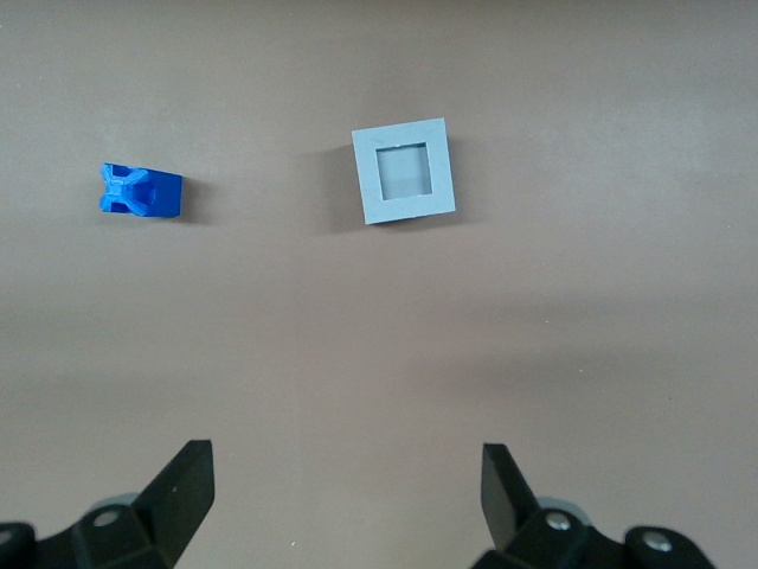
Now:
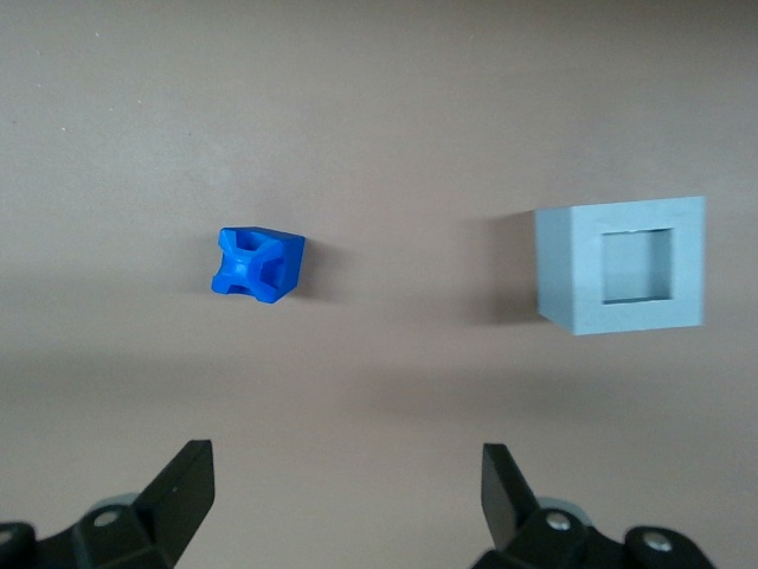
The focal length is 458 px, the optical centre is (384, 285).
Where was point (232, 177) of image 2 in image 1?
[121, 133]
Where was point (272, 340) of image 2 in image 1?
[166, 257]
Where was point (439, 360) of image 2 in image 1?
[295, 264]
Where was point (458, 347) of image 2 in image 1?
[308, 252]
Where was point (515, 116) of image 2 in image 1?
[331, 72]
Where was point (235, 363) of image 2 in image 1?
[138, 277]
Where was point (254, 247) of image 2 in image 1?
[126, 174]
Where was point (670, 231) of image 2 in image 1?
[426, 145]
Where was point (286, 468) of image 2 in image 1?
[187, 357]
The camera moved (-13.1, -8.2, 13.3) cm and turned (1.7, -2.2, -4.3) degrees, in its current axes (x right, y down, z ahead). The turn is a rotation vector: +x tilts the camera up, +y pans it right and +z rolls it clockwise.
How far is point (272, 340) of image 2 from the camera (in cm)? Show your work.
Match in image 1: (166, 257)
Lens distortion: small
Without the rotation = (166, 257) rotated by (-1.7, 2.2, 4.3) degrees = (190, 256)
Parallax in y = 256 − 340 = -84 px
Pixels from centre = 256 − 285 = -29 px
Depth = (focal length × move down − pixels from centre × move ahead) ÷ parallax = (458 × (-8.2) − (-29) × 13.3) ÷ (-84) = (-3755.6 − (-385.7)) ÷ (-84) = -3369.9 ÷ (-84) = 40.1 cm
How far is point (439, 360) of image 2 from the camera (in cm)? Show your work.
Match in image 1: (295, 264)
Lens distortion: small
Without the rotation = (295, 264) rotated by (-1.7, 2.2, 4.3) degrees = (314, 272)
Parallax in x = 314 − 439 = -125 px
Pixels from centre = 314 − 384 = -70 px
Depth = (focal length × move right − pixels from centre × move ahead) ÷ parallax = (458 × (-13.1) − (-70) × 13.3) ÷ (-125) = (-5999.8 − (-931)) ÷ (-125) = -5068.8 ÷ (-125) = 40.6 cm
